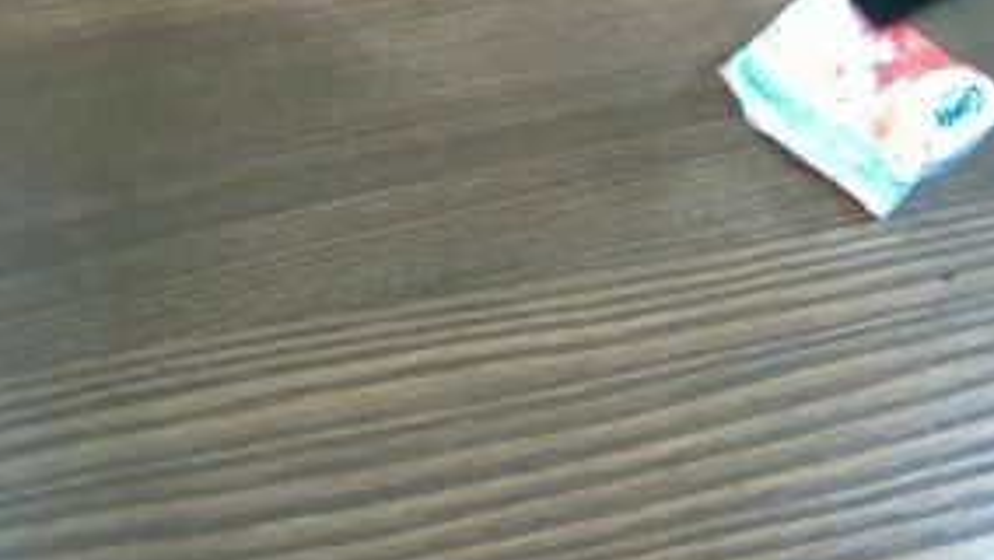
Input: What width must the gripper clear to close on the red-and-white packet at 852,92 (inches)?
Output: Best guess: 2.6 inches.
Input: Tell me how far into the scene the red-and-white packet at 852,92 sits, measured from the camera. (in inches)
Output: Approximately 13.4 inches.
